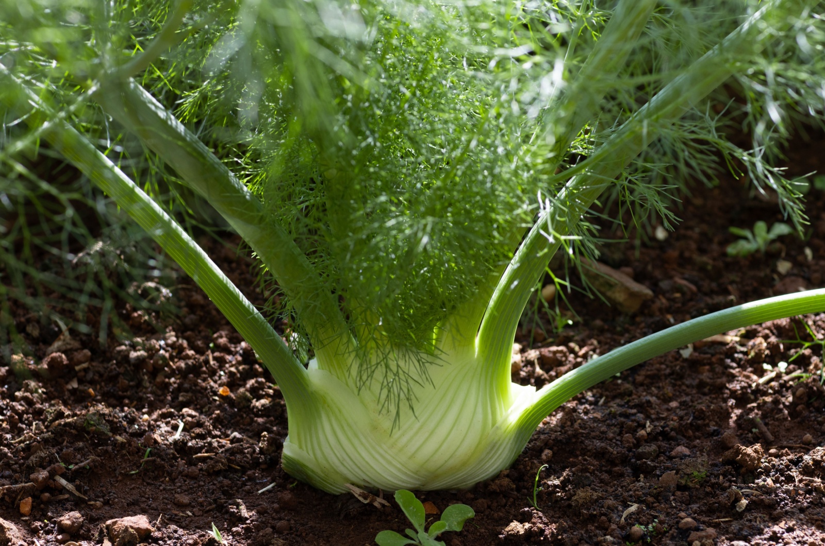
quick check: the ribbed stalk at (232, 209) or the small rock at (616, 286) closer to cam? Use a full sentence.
Comparing the ribbed stalk at (232, 209) and the small rock at (616, 286), the smaller distance from the camera belongs to the ribbed stalk.
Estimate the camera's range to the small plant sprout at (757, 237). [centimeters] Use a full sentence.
The z-distance from the camera to the small plant sprout at (757, 237) is 63 cm.
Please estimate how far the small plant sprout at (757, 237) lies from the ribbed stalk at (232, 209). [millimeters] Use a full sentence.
From the small plant sprout at (757, 237) to the ribbed stalk at (232, 209) it is 317 mm.
